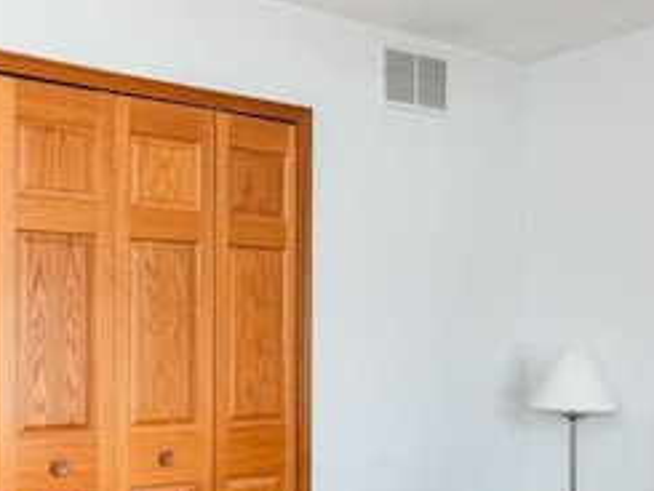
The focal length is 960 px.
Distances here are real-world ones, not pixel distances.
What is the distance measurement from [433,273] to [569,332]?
25.6 inches

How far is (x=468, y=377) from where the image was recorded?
4024 mm

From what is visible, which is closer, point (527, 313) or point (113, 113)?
point (113, 113)

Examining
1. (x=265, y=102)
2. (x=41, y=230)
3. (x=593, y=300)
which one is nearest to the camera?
(x=41, y=230)

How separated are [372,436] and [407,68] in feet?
4.58

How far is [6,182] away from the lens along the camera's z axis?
2674mm

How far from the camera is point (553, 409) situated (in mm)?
3743

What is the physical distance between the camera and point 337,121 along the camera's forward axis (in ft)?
11.8

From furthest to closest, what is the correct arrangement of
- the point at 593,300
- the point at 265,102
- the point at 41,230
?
the point at 593,300, the point at 265,102, the point at 41,230

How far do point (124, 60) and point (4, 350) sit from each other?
98 centimetres

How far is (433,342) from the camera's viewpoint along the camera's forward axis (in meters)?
3.89

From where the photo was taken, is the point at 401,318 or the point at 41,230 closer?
the point at 41,230

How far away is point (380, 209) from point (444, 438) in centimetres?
95

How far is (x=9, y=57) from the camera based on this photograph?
2693 millimetres

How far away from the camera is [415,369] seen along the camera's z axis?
381 cm

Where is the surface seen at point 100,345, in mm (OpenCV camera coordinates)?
(-684, 300, 2843)

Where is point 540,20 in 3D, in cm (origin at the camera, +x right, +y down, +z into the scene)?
(74, -80, 383)

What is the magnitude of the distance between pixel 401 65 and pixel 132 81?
124 centimetres

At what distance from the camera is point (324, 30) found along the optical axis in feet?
11.8

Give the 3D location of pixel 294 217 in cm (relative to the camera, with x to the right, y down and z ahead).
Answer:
(-12, -9, 343)

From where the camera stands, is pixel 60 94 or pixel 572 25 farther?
pixel 572 25

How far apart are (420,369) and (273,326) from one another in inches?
29.7

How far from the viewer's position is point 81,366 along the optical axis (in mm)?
2805
